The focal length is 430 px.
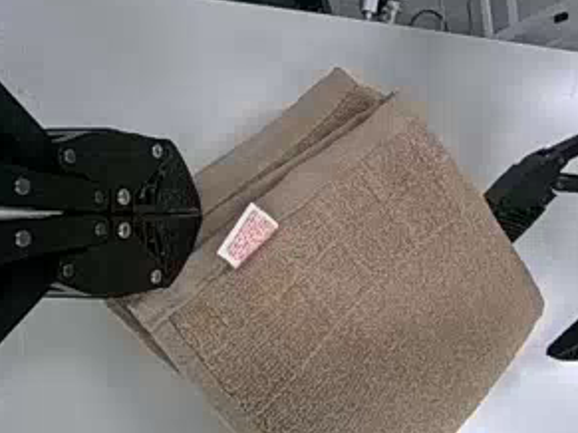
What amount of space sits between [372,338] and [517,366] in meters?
0.19

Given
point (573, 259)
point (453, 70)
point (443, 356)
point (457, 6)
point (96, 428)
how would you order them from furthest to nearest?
point (457, 6) > point (573, 259) > point (453, 70) > point (443, 356) > point (96, 428)

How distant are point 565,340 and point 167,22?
32.2cm

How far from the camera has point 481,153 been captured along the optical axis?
0.32m

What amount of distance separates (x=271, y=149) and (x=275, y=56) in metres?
0.07

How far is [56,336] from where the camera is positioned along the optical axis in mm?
193

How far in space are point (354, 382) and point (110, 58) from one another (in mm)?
190

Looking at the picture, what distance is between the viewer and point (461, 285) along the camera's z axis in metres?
0.22

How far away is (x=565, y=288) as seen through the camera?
0.35m

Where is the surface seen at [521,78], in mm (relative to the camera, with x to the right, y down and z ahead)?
(203, -121, 352)

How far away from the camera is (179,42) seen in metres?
0.23

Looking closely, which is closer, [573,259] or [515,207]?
[515,207]

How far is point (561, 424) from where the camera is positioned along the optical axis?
338 millimetres

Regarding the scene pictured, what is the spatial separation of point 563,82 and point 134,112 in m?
0.38

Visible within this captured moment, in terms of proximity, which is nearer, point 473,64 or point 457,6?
point 473,64

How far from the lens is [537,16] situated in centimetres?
116.9

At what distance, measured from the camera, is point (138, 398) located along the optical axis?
203 mm

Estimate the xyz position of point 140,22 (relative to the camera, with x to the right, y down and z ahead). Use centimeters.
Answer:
(-7.2, -9.4, 21.8)

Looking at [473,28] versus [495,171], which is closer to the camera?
[495,171]

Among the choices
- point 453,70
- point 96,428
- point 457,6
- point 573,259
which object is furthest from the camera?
point 457,6

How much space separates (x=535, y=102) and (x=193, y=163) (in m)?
0.31

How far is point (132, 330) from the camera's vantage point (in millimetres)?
201

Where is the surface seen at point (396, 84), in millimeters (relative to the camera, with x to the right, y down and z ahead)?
(74, -91, 287)
